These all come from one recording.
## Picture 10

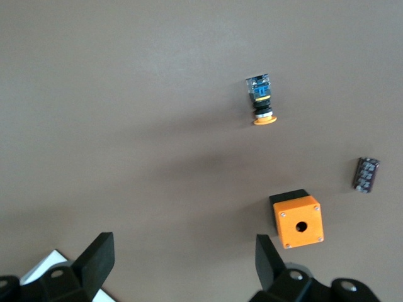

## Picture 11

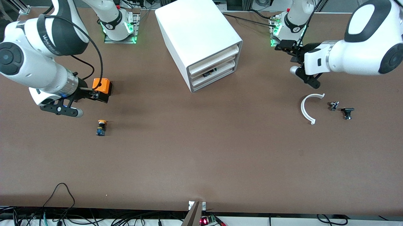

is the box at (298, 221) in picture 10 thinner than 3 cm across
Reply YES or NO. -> NO.
